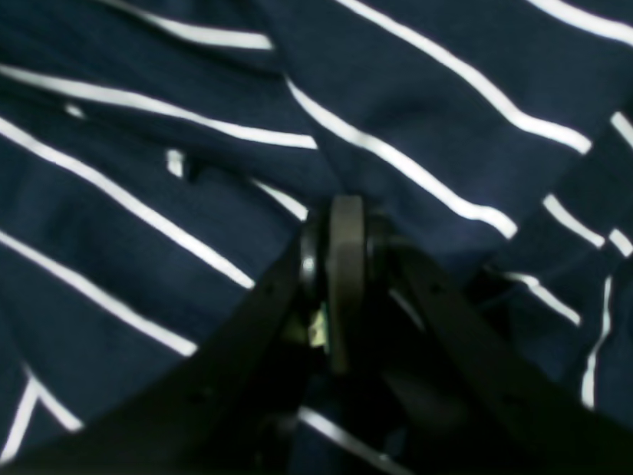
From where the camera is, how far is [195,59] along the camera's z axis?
0.397 feet

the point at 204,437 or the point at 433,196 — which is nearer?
the point at 204,437

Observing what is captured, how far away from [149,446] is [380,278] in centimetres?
5.6

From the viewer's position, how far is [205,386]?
6.2cm

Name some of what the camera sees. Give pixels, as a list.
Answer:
- T-shirt [90,195]

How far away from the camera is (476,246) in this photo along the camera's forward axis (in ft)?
0.345

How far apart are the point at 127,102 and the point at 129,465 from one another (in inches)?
3.99

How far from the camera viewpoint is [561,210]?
11.4 centimetres

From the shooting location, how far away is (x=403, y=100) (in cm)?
10.7

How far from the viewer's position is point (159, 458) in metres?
0.050

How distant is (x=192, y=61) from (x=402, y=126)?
0.202 ft

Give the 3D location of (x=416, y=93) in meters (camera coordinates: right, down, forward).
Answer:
(0.026, -0.037, 0.107)

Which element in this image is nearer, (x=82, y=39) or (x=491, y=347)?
(x=491, y=347)

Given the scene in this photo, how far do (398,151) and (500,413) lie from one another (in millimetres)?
72

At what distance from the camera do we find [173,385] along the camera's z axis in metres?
0.062

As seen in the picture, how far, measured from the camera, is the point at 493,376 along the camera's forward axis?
0.060 meters

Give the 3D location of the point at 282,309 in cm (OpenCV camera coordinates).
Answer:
(-0.6, 1.3, 7.9)
